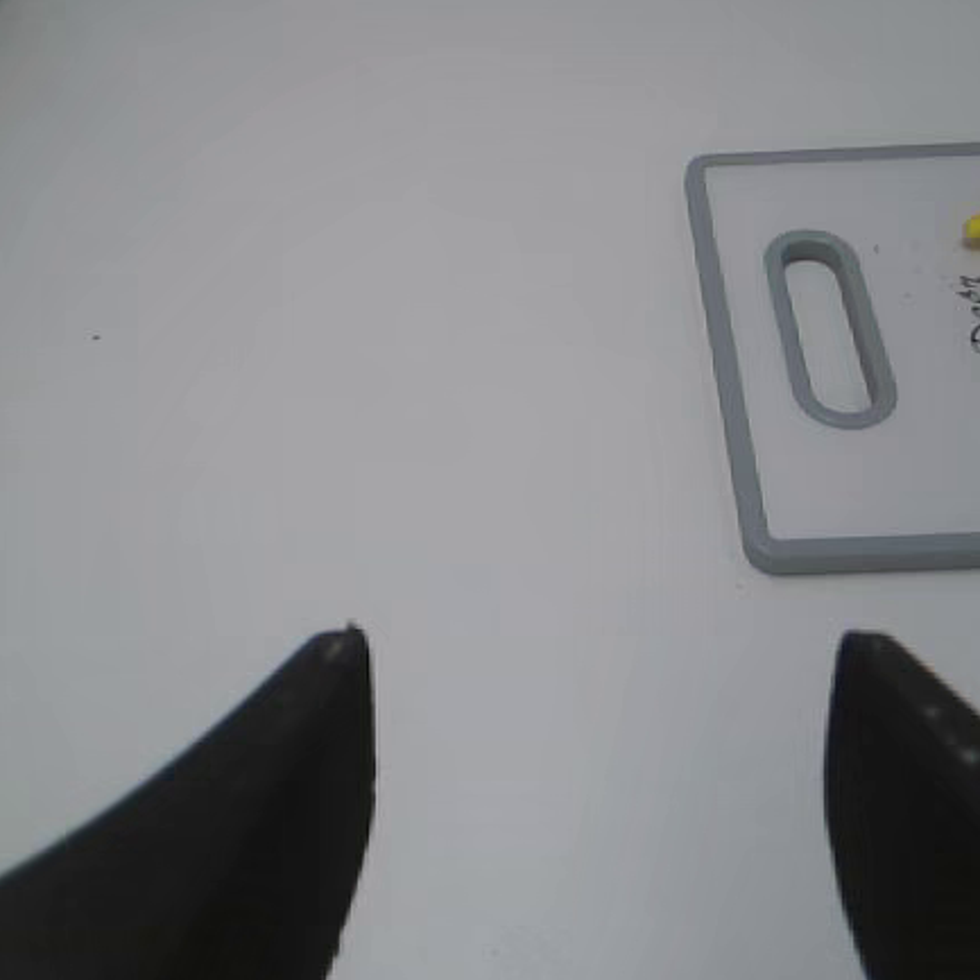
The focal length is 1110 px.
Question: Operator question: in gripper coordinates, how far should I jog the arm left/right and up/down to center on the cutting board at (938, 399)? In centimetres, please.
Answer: right 13.4 cm; down 6.9 cm

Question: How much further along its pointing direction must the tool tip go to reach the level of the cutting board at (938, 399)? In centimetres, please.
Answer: 30.2 cm

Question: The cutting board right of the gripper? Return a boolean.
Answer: true

